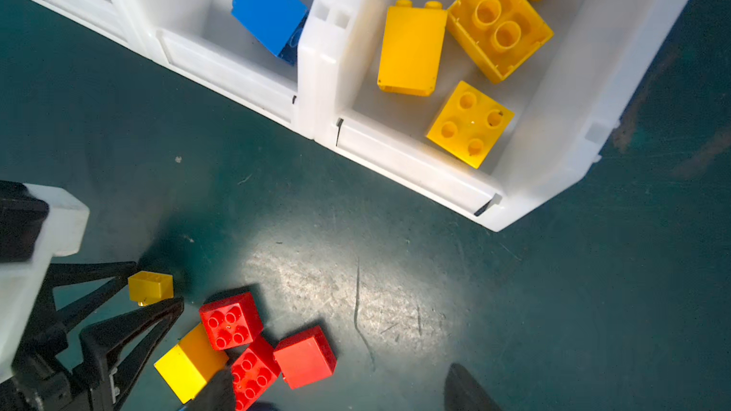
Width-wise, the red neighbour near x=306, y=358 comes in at 1.6 inches.
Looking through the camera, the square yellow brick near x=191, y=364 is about 9.8 inches away.
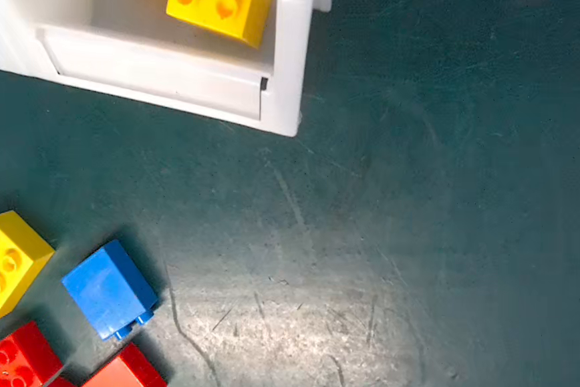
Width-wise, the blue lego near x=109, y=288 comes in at 1.4 inches.
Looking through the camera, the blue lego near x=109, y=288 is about 9.2 inches away.
